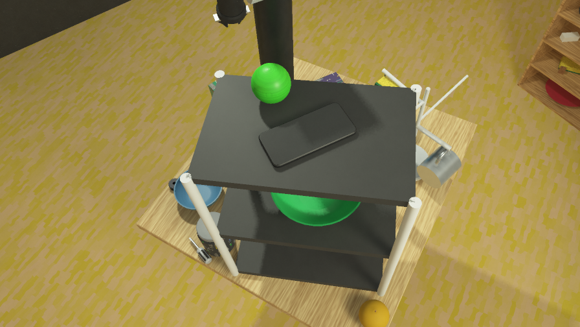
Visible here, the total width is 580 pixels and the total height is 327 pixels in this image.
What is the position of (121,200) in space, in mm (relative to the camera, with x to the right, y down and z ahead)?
(-838, 182, 2175)

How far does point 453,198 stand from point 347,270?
1.214m

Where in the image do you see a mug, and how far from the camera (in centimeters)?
[439,167], 105.3 centimeters

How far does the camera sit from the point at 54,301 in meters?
1.922

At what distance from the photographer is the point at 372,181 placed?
0.656 meters

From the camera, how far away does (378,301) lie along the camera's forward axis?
95.4cm

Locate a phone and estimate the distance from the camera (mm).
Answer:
(307, 134), 700 mm

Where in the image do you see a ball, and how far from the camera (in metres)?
(270, 83), 0.697 metres

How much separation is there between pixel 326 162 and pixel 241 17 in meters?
0.623

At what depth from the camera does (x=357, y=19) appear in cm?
276.9

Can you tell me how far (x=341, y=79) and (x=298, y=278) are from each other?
63.6 centimetres

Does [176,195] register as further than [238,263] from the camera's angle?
Yes

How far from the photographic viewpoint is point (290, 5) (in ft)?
2.459

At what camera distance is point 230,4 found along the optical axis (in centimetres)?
108.6

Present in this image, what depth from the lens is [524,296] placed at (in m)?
1.805

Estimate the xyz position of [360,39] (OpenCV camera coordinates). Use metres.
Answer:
(0.433, -0.757, 2.673)

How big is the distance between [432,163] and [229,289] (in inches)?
46.08

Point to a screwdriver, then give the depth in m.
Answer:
[202,252], 1.073 m

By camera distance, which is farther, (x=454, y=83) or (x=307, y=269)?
(x=454, y=83)

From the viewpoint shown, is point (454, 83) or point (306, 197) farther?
point (454, 83)

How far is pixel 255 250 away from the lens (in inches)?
42.12
